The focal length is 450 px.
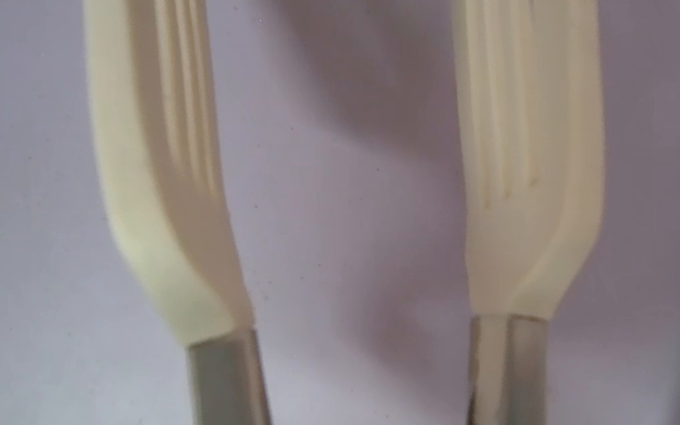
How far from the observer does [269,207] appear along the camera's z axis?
12.5 centimetres

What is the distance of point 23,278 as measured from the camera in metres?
0.12

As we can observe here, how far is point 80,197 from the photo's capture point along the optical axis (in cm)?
12.4

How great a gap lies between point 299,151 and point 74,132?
5.7cm

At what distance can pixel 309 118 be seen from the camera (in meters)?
0.12

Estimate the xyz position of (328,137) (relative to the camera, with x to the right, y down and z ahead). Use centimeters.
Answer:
(-0.2, -1.9, 12.4)

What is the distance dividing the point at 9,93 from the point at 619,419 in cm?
19.0

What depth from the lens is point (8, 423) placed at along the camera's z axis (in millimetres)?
128

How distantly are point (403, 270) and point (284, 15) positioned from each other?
0.07m

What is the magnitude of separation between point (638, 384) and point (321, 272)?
0.10 metres

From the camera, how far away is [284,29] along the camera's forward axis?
0.12 metres

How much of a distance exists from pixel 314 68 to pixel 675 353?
0.441 feet

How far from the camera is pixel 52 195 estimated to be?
0.406 ft

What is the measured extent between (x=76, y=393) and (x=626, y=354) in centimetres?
15.7

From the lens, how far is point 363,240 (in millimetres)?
126

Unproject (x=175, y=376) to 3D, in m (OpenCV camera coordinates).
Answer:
(-0.044, 0.042, 0.128)

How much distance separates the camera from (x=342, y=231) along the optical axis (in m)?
0.13

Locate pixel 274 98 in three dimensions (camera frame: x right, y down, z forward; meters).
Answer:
(-0.017, -0.028, 0.123)
